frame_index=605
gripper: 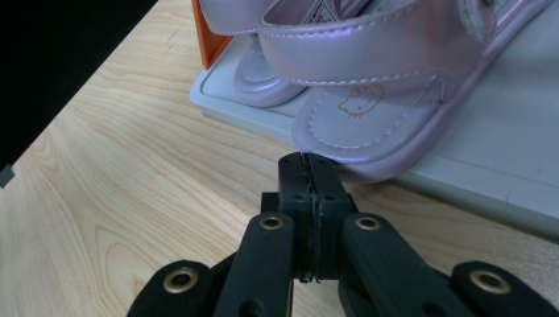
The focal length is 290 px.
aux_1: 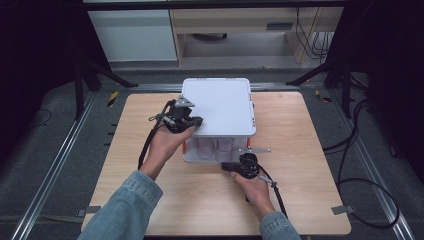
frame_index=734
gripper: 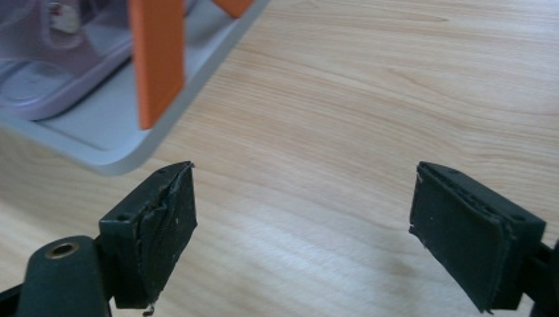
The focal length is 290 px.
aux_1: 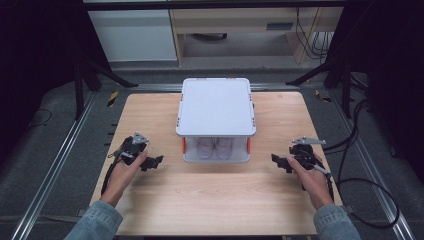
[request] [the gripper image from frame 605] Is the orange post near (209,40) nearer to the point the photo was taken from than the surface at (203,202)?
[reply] No.
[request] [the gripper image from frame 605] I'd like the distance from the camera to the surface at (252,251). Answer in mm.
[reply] 61
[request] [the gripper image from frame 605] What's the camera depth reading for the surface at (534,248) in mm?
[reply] 83
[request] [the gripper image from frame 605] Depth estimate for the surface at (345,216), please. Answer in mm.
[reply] 76
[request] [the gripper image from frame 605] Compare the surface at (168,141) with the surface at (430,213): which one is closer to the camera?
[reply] surface at (430,213)
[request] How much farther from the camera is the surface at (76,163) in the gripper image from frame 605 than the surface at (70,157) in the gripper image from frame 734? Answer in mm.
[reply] 104
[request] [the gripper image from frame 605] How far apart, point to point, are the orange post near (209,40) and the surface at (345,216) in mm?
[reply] 180
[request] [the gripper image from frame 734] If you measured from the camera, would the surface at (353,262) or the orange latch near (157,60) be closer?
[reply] surface at (353,262)
